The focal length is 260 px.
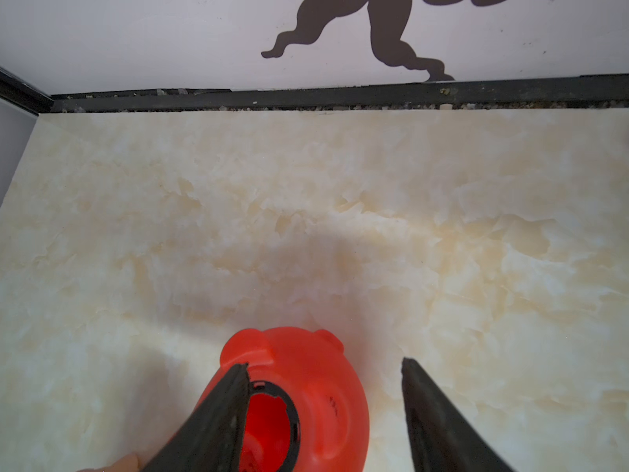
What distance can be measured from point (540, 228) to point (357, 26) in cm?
21.9

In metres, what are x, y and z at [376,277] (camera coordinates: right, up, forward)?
(0.053, -0.032, 0.224)

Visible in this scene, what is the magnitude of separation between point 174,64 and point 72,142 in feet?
0.674

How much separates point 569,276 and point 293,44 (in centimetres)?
30.0

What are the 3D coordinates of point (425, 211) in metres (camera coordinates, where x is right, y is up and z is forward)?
(0.095, 0.020, 0.223)

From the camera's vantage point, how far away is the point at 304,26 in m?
0.242

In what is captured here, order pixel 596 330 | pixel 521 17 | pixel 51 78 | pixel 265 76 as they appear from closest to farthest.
pixel 596 330 < pixel 521 17 < pixel 265 76 < pixel 51 78

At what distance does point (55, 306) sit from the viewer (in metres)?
0.334

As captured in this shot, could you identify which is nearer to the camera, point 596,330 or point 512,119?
point 596,330

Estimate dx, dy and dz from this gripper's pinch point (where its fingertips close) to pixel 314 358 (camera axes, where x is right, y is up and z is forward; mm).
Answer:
(-4, -16, 54)

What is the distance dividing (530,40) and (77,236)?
20.61 inches

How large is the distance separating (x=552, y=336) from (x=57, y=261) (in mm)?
523

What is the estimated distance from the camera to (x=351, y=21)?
0.228 meters

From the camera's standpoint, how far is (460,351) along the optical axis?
196 millimetres

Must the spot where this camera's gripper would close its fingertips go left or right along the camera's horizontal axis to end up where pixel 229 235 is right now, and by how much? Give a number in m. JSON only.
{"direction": "left", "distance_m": 0.092}

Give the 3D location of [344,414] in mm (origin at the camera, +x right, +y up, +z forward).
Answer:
(15, -83, 135)

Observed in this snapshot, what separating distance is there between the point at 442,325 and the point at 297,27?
27.6 centimetres

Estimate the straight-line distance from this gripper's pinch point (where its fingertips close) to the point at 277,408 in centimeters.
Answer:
5.8

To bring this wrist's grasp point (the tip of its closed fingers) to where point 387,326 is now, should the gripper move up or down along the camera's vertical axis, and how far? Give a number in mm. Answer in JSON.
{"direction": "down", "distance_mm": 20}

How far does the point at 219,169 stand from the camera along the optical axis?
0.299 metres

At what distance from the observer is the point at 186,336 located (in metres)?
0.270

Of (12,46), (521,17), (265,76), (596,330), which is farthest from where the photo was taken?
(12,46)

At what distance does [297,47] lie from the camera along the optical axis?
264mm

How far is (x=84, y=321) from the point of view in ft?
1.032

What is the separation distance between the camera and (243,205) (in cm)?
28.0

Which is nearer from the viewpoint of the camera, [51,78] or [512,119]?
[512,119]

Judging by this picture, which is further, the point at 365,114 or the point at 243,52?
the point at 243,52
